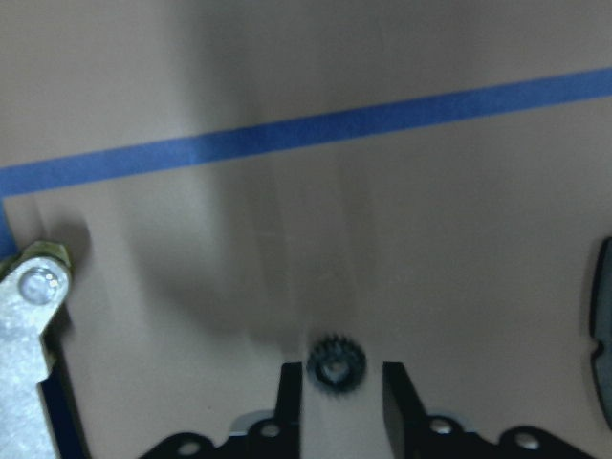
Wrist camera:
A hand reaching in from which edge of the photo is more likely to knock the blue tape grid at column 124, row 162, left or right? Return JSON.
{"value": "left"}

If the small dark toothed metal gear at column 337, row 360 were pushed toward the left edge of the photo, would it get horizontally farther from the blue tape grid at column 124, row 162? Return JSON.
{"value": "no"}

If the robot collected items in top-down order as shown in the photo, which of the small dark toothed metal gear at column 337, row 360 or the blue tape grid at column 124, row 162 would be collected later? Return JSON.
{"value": "the small dark toothed metal gear"}

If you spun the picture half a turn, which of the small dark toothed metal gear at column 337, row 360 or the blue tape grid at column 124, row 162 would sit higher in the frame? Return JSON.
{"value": "the small dark toothed metal gear"}

